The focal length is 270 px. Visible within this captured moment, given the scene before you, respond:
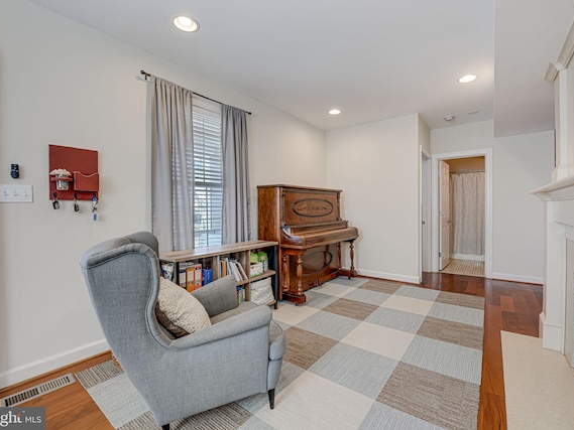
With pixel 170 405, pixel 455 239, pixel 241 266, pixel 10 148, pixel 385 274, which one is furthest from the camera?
pixel 455 239

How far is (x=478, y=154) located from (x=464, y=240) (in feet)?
8.24

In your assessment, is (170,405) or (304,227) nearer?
(170,405)

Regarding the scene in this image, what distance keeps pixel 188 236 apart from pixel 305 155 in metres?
2.44

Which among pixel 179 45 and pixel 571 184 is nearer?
pixel 571 184

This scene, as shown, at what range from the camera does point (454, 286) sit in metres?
3.86

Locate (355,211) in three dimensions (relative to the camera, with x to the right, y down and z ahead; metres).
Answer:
(1.21, -0.05, 4.61)

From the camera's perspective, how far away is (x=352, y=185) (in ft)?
15.2

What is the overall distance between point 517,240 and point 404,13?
12.9ft

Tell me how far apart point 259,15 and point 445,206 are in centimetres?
467

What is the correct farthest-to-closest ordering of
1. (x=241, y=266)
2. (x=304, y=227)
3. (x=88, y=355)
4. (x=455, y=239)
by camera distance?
(x=455, y=239) → (x=304, y=227) → (x=241, y=266) → (x=88, y=355)

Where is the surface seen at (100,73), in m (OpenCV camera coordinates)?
(-1.49, -1.14, 2.22)

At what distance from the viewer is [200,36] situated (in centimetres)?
224

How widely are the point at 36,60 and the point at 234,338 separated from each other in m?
2.32

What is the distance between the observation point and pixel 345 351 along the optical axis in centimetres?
217

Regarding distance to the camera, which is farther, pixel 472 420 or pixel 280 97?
pixel 280 97

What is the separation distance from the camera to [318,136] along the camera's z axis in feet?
15.5

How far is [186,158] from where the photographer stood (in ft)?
8.91

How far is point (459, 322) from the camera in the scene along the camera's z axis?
2.64 m

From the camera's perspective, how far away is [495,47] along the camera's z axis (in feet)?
6.01

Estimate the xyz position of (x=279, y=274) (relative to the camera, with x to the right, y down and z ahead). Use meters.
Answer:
(-0.08, 0.74, 3.36)

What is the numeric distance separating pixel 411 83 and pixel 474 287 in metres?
3.00

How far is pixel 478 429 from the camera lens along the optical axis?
1.37 metres
